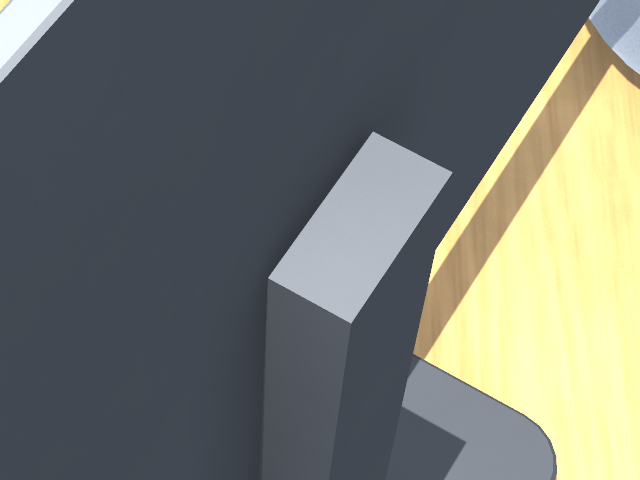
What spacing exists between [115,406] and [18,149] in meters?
0.12

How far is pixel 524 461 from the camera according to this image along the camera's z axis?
689 millimetres

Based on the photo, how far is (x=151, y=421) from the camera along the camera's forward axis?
391mm

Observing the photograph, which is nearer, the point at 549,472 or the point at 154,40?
the point at 154,40

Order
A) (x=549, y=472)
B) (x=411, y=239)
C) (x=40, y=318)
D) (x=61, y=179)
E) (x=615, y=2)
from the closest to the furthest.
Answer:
(x=61, y=179), (x=40, y=318), (x=411, y=239), (x=549, y=472), (x=615, y=2)

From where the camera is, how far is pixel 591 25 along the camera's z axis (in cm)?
82.8

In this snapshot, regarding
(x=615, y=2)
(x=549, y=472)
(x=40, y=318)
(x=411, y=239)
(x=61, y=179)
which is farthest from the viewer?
(x=615, y=2)

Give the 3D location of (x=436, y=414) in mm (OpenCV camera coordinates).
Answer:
(50, 76, 698)

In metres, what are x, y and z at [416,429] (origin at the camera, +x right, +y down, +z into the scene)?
(0.042, 0.082, 0.694)

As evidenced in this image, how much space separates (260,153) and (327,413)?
0.395 feet

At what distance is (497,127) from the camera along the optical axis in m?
0.63

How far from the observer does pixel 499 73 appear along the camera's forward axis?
57.8 cm

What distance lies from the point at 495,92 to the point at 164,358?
0.818ft

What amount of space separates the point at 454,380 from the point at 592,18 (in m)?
0.21

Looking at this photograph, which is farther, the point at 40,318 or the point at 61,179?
the point at 40,318

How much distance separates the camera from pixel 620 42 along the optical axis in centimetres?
79.5

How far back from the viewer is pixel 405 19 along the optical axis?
0.42 m

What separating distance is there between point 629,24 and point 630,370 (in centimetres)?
19.1

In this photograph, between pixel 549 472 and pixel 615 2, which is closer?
pixel 549 472

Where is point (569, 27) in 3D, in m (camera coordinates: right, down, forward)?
(0.103, -0.088, 0.667)

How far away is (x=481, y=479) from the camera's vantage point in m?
0.68

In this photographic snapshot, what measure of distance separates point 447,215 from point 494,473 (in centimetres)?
12.8

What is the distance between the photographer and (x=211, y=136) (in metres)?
0.33
